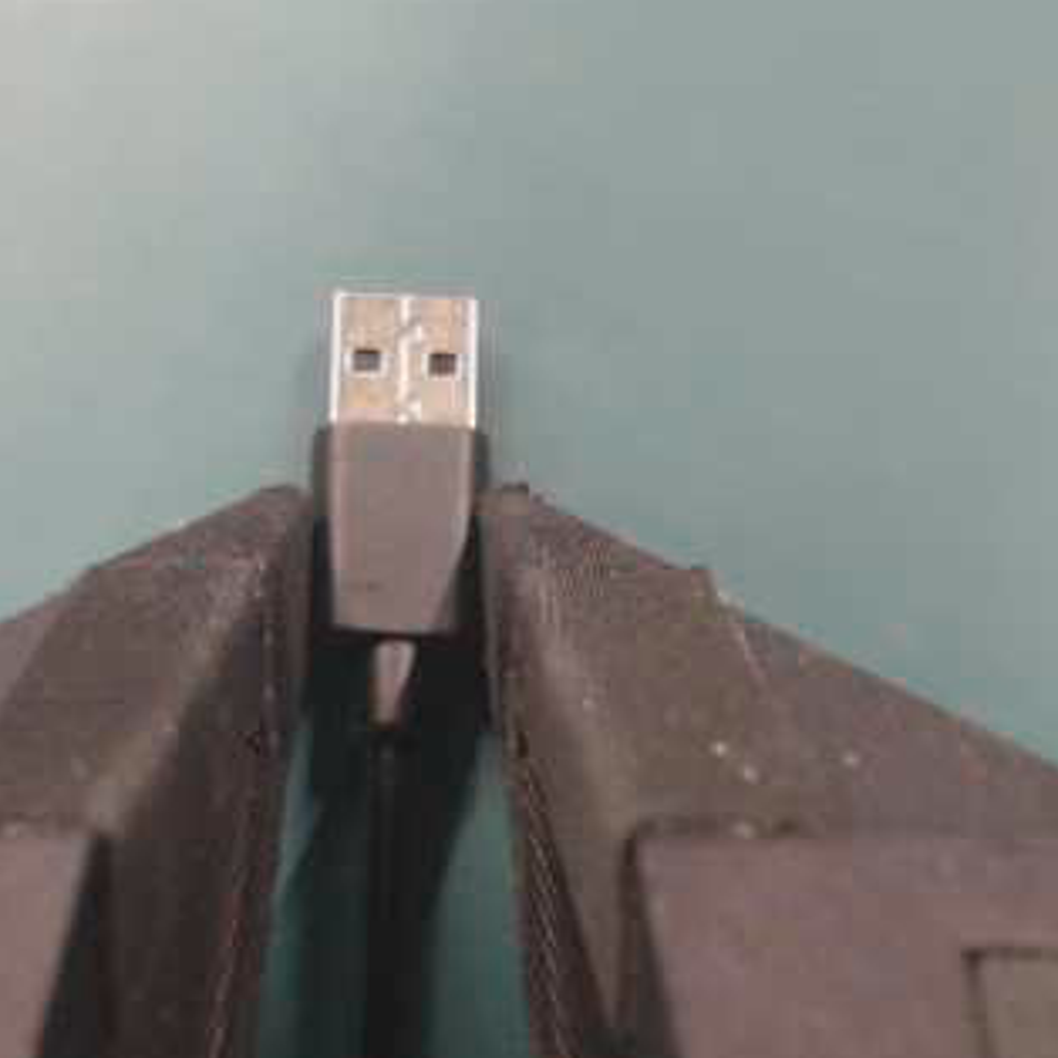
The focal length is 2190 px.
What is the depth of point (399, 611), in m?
0.145
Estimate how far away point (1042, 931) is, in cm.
6.9
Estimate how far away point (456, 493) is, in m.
0.147
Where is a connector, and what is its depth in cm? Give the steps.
Location: (402, 449)
Edge pixels: (400, 294), (400, 719)
Size in pixels = 719 - 294 = 425 px
Actual size ~ 3.0 cm
Depth = focal length * actual size / size in pixels = 2190 * 3.0 / 425 = 15.5 cm
